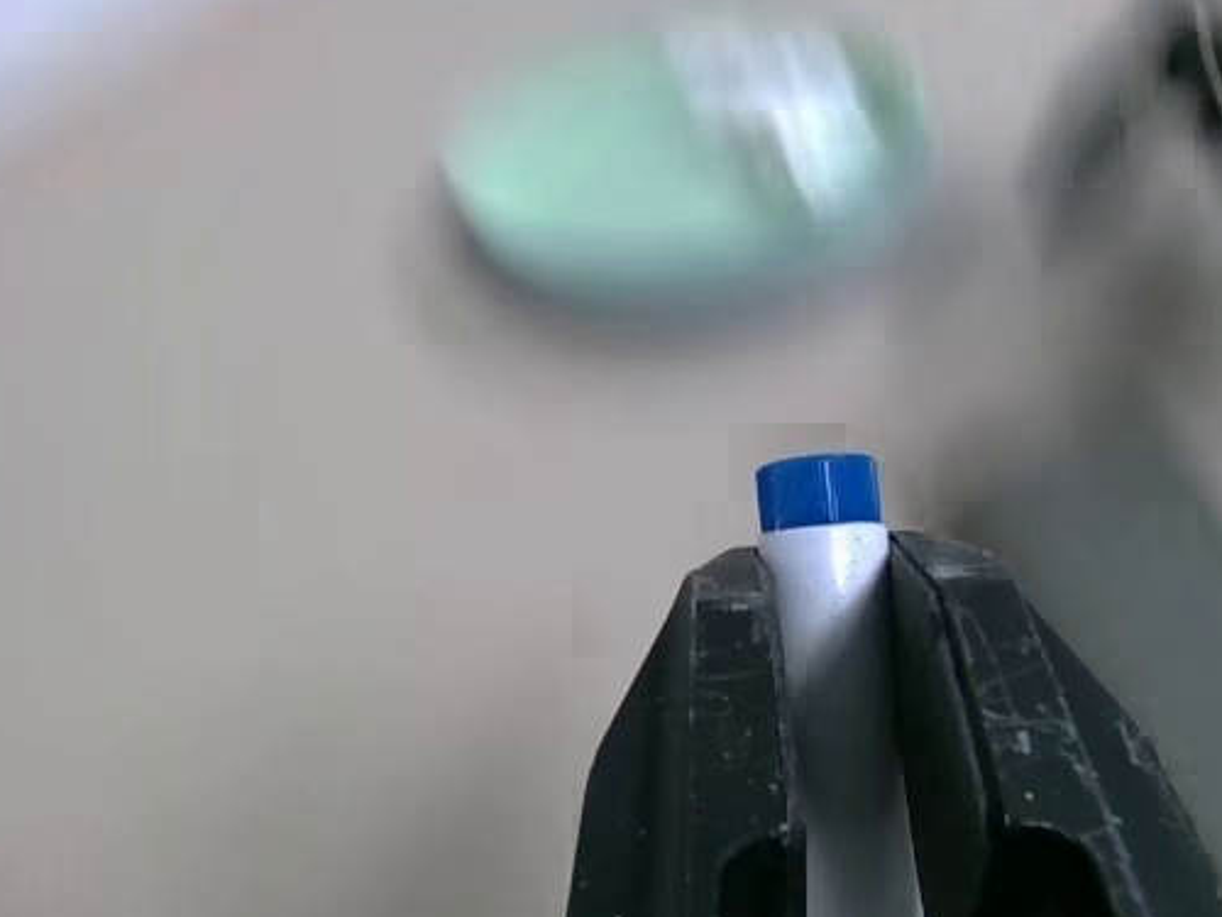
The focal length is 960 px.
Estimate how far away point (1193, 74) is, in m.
0.266
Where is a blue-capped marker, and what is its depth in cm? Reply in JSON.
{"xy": [822, 534], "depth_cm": 9.2}
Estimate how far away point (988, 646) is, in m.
0.073
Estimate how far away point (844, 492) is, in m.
0.095
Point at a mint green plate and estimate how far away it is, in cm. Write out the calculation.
Location: (692, 162)
Edge pixels: (452, 194), (925, 135)
Span in pixels = sqrt((925 - 452)**2 + (194 - 135)**2) = 477 px
Physical span ~ 18.5 cm
Depth = focal length * physical span / span in pixels = 960 * 18.5 / 477 = 37.2 cm
